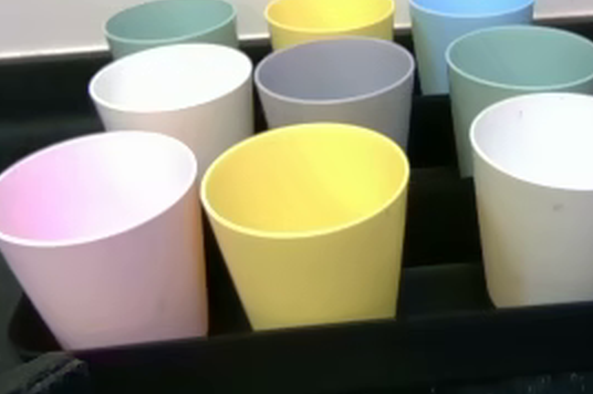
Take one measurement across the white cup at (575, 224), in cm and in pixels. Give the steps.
Physical span ≈ 8.5 cm
Edges: (566, 93), (581, 301)
Span in pixels = √((581 − 566)² + (301 − 93)²) = 209 px
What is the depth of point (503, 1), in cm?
45.6
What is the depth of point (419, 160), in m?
0.407
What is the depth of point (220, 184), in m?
0.266
